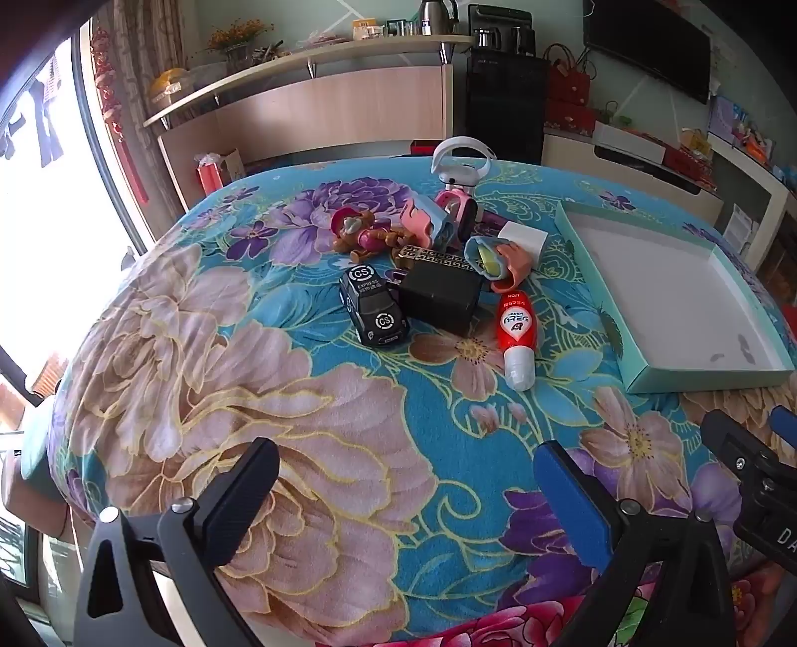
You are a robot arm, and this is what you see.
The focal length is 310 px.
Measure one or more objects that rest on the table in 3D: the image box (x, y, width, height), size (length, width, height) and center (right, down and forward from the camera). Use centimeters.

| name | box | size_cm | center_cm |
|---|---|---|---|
| red glue bottle | [497, 291, 40, 101] | [7.2, 2.5, 1.6] | [7.7, 1.1, 18.9] |
| black toy car | [339, 264, 69, 83] | [6.1, 3.1, 2.8] | [-1.9, -1.0, 20.9] |
| black box | [398, 261, 85, 76] | [5.2, 3.9, 2.4] | [3.1, -1.8, 21.4] |

